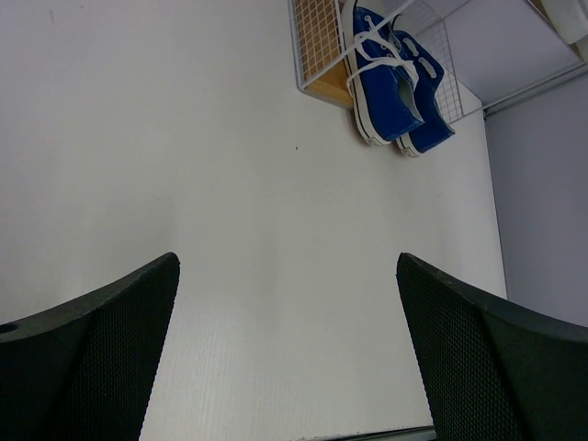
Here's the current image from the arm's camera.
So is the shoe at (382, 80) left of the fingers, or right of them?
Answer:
Pretty sure it's right.
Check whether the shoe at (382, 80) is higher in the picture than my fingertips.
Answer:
Yes.
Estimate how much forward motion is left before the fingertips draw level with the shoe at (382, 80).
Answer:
About 14.9 inches, forward only.
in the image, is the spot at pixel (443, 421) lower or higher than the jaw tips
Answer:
The spot at pixel (443, 421) is lower in the image.
